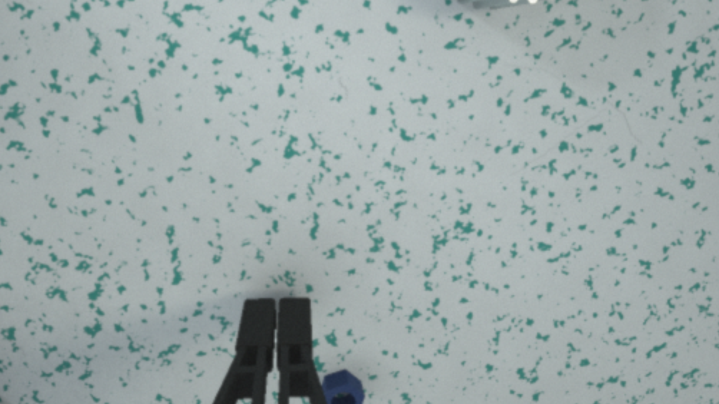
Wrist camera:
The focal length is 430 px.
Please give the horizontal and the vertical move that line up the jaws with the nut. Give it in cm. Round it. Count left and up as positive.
(-2, -4)
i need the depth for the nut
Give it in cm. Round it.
14
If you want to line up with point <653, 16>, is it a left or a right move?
right
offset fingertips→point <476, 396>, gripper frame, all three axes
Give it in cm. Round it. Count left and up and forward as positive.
(-7, -4, 1)
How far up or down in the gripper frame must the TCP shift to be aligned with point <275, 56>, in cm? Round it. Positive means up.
8
